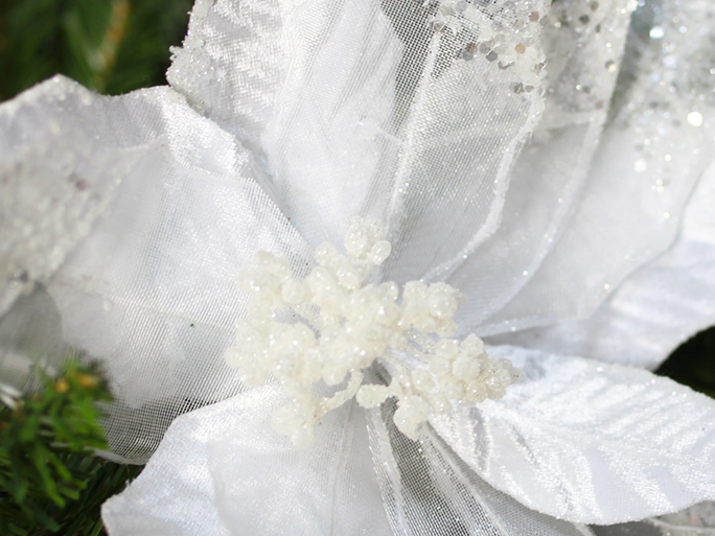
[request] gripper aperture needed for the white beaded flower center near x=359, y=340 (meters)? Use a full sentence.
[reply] The white beaded flower center near x=359, y=340 has a width of 0.063 m.
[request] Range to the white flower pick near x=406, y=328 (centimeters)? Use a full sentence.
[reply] The distance between the lens and the white flower pick near x=406, y=328 is 27.1 cm.
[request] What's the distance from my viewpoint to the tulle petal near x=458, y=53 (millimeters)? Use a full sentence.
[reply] Seen from the camera, the tulle petal near x=458, y=53 lies at a depth of 296 mm.
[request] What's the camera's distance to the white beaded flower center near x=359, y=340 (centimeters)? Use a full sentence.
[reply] In this image, the depth of the white beaded flower center near x=359, y=340 is roughly 26.5 cm.
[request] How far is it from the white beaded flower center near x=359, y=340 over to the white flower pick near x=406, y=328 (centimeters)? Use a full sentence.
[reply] The segment joining the white beaded flower center near x=359, y=340 and the white flower pick near x=406, y=328 has a length of 1.2 cm.
